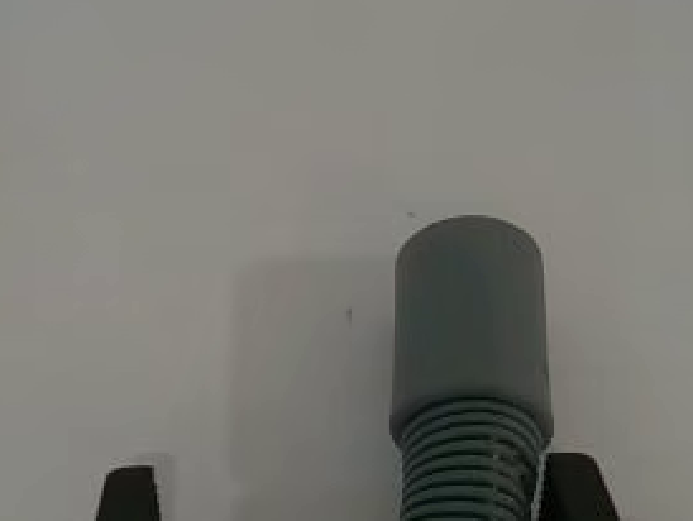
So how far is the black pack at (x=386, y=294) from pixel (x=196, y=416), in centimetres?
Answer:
not in frame
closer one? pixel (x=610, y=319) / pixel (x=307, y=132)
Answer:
pixel (x=610, y=319)
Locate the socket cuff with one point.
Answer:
(x=469, y=324)
